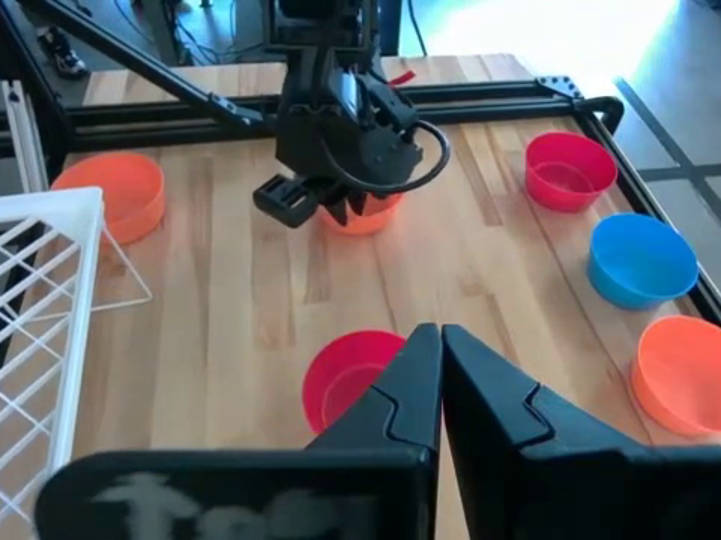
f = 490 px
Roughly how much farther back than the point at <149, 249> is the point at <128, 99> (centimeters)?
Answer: 15.2
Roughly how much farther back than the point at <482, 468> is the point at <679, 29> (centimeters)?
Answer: 264.4
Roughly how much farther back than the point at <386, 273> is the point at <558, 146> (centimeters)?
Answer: 8.8
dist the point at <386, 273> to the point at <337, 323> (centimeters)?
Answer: 8.4
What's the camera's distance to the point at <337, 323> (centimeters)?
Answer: 52.0
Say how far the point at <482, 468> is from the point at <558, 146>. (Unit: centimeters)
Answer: 65.2
